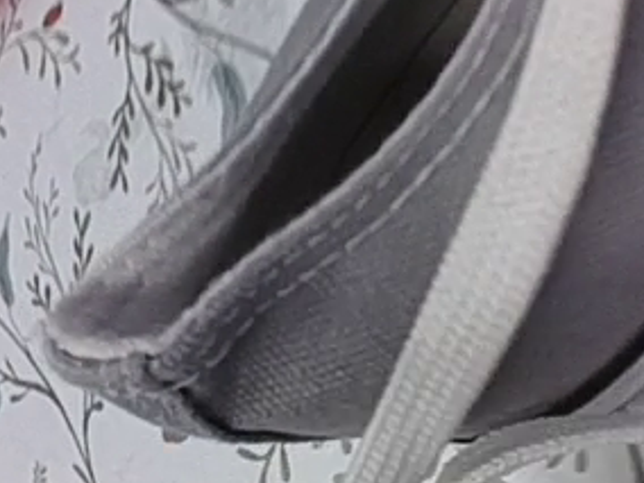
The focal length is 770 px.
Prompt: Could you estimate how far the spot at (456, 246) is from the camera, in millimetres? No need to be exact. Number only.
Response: 74

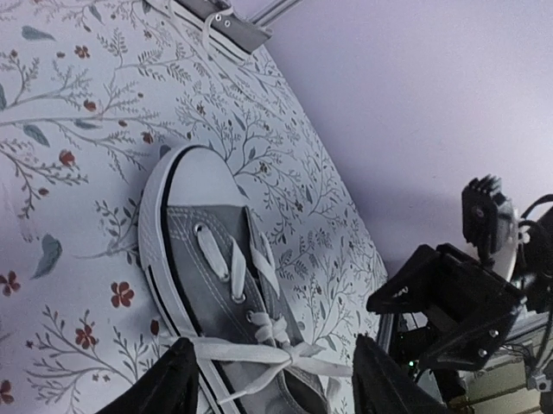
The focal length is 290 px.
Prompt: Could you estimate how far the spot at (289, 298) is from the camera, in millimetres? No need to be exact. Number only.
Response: 290

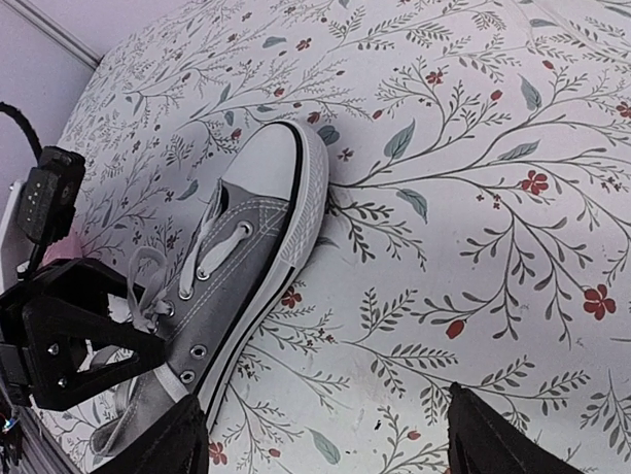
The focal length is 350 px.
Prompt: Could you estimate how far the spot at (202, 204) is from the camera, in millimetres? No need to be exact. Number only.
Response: 286

